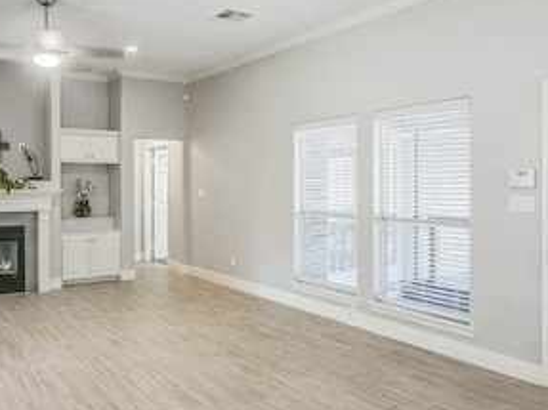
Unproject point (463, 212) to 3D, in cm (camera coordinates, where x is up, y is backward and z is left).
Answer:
(-5, -453, -152)

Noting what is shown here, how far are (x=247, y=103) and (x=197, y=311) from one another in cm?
280

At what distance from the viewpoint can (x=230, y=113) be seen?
6873 mm

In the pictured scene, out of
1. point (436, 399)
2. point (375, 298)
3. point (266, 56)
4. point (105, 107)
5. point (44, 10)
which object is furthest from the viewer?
point (105, 107)

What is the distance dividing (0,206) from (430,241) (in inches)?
198

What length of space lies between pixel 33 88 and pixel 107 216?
2.23 metres

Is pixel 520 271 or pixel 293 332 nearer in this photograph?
pixel 520 271

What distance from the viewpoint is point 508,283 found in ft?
13.8

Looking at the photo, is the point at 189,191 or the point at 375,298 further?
the point at 189,191

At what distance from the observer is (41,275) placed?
246 inches

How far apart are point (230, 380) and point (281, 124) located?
3316 mm

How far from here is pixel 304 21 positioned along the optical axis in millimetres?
5254

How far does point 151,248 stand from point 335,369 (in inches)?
232

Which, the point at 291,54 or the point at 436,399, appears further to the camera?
the point at 291,54

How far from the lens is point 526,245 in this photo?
4118mm

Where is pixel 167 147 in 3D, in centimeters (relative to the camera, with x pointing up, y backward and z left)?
(104, -856, 196)

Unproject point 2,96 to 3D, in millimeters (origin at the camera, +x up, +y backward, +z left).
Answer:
(1516, -6206, 3769)

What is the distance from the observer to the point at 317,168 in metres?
5.77

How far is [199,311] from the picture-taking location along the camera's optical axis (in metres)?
5.60

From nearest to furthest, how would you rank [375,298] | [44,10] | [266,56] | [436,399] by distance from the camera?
[436,399] < [44,10] < [375,298] < [266,56]

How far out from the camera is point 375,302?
5.18 meters

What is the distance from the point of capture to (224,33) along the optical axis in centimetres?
549

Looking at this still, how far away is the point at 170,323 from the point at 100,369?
137cm
